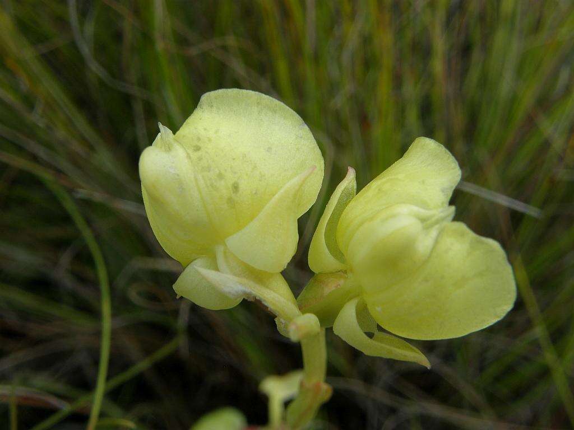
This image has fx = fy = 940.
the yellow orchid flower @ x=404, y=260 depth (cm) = 7.5
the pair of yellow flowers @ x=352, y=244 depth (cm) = 7.7
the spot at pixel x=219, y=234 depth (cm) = 8.1
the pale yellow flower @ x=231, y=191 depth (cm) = 7.9
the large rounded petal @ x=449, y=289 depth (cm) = 7.5
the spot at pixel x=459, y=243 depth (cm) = 7.5
